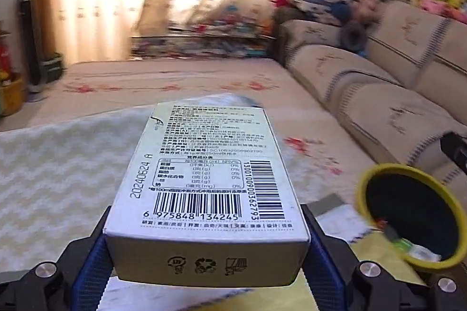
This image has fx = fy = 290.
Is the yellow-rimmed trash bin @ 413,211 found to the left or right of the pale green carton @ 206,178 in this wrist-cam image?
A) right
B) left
A) right
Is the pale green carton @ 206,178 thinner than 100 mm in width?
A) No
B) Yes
B) Yes
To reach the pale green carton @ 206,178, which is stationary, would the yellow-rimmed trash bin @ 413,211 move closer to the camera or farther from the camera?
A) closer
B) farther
A) closer
